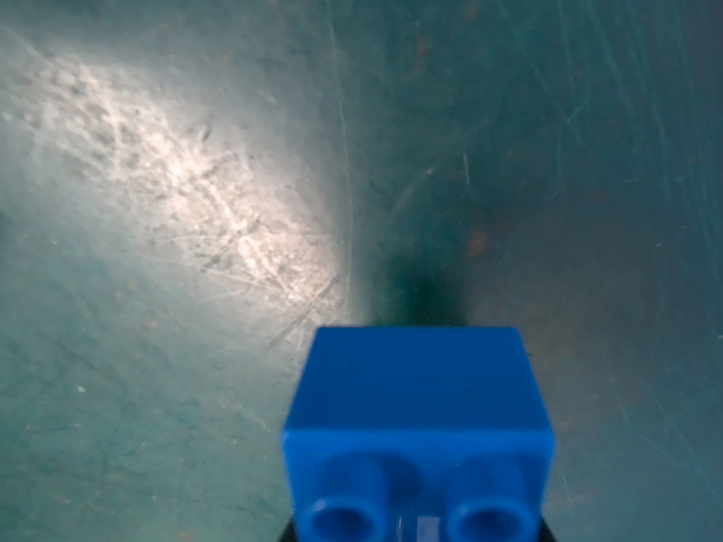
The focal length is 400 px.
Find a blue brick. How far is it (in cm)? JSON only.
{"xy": [416, 432], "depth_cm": 6.1}
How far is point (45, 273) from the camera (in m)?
0.10
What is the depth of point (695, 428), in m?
0.13
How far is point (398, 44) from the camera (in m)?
0.08
